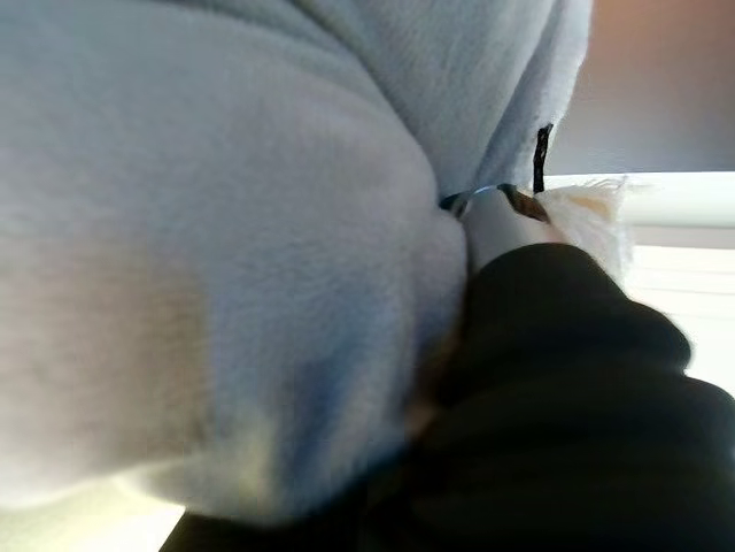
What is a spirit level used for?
It is used to check whether a surface is perfectly horizontal or vertical.
is the spot at column 258, row 369 further away than 1 inch from cam
Answer yes or no.
yes
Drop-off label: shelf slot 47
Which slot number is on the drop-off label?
The label gives slot 47.
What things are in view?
I can see soft grey-blue fabric, a dark ridged object, a small black strip, some pale frayed material and a white surface.
If I drew a straight line from the spot at column 334, row 138 to the point at column 207, row 229, how long would it be?
1.1 inches
For this image, determine the depth of the spot at column 279, row 243.
2.4 inches
Please tell me the depth of the point at column 207, row 229 as seen from the camera.
2.1 inches
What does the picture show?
It is a blurry close-up of soft grey-blue fabric beside a dark, rounded, ridged object, with a bright area at the right.
